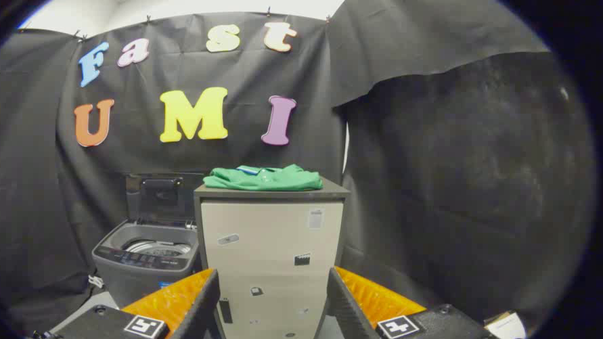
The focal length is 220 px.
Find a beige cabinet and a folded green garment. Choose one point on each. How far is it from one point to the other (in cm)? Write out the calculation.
Beige cabinet: pixel (271, 265), depth ≈ 56.3 cm
Folded green garment: pixel (264, 178), depth ≈ 59.0 cm
Offset across the image ≈ 27.3 cm
Depth offset = 59.0 − 56.3 = 2.7 cm
Distance = √(offset across the image² + depth offset²) = √(27.3² + 2.7²) = 27.4 cm
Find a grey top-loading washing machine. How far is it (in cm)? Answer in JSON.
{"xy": [146, 258], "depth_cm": 53.4}
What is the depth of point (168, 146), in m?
1.016
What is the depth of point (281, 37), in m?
0.968
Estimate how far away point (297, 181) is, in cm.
54.6
